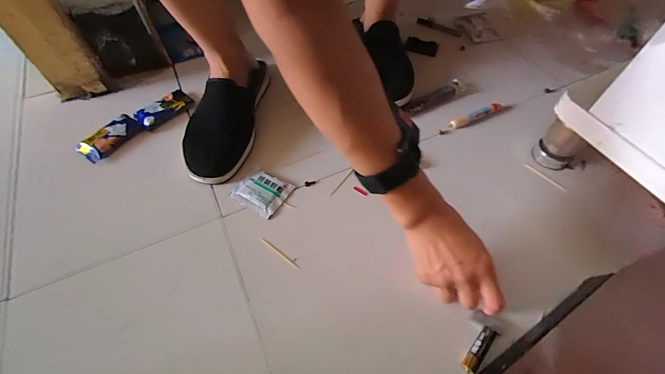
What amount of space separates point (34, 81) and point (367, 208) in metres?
0.589

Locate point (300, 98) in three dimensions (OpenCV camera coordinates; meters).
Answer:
(-0.024, -0.067, 0.247)

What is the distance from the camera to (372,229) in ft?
1.385

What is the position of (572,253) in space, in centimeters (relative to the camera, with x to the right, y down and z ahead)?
(35.2, 9.8, 47.5)

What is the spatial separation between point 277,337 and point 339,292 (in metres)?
0.091

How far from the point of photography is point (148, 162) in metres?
0.466

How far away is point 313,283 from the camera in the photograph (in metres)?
0.411

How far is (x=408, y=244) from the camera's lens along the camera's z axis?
40.8 cm

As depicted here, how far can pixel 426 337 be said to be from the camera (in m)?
0.362

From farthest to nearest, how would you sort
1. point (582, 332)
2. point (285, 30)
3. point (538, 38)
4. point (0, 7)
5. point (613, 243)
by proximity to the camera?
point (538, 38)
point (613, 243)
point (0, 7)
point (582, 332)
point (285, 30)

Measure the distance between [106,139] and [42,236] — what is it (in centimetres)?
14.6

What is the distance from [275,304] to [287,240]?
0.079 metres

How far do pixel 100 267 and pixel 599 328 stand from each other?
54.0 cm

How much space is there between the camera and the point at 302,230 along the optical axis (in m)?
0.423

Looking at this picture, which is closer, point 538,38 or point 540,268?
point 540,268

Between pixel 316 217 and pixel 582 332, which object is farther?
pixel 316 217

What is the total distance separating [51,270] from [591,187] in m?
0.717

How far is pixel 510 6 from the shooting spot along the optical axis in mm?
630

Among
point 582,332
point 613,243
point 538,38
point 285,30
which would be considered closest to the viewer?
point 285,30

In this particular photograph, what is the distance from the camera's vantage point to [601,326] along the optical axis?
30.8 centimetres

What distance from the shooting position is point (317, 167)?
45.0cm

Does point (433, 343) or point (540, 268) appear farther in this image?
point (540, 268)

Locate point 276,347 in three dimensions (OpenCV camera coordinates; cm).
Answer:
(-6.6, 18.9, 38.2)
